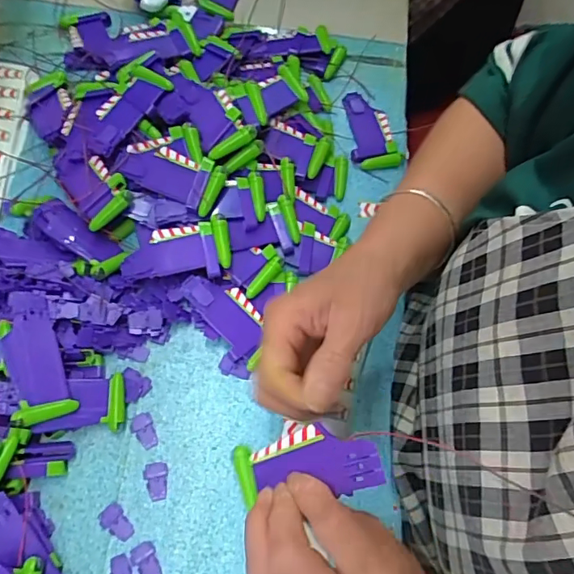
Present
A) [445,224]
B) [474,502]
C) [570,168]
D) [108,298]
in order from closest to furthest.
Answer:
[474,502] → [570,168] → [445,224] → [108,298]

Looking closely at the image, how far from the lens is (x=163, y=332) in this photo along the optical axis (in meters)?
0.407

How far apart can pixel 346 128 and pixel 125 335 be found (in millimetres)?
292

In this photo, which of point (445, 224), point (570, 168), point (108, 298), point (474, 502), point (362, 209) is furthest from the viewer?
point (362, 209)

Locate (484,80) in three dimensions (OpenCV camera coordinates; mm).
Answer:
(152, -158, 403)

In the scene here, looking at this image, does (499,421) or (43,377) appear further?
(43,377)

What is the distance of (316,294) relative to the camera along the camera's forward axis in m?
0.285

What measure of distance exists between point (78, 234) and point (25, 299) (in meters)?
0.071

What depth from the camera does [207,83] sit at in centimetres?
47.3

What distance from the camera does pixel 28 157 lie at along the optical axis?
17.94 inches

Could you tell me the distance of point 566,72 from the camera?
1.054 ft

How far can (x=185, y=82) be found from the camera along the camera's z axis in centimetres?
44.7

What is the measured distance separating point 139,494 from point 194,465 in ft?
0.146

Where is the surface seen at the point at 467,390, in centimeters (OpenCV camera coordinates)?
(9.7, 5.6, 27.1)

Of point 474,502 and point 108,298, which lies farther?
point 108,298

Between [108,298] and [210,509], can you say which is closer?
[210,509]

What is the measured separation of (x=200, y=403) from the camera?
1.277 ft

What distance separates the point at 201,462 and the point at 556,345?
0.256 metres

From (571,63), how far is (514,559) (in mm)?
284

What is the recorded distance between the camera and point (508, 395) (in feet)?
0.830

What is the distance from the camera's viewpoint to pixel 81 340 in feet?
1.229

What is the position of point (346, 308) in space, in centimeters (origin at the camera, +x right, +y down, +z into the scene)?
(3.2, 1.3, 27.7)

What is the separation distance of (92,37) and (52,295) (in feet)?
0.956
